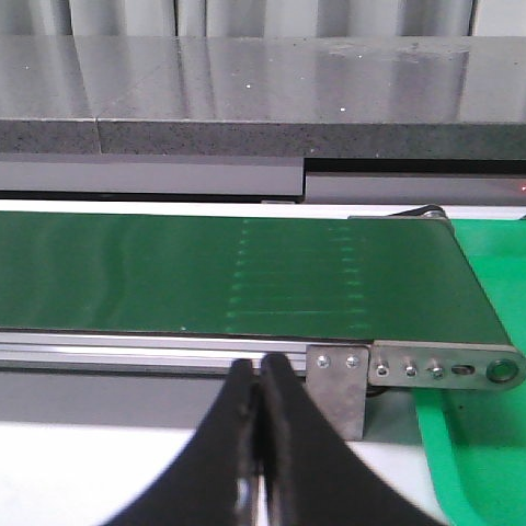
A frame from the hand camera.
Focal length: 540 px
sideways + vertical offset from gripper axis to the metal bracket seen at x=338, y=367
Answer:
Right 42 mm; down 94 mm.
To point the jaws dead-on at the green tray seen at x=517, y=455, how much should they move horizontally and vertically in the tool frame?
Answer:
Right 144 mm; down 146 mm.
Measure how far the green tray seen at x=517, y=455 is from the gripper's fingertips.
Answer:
~255 mm.
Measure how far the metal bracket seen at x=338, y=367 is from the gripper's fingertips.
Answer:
~190 mm.
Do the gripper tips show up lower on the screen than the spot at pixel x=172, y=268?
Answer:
Yes.
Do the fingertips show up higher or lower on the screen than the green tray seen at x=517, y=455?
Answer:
Higher.
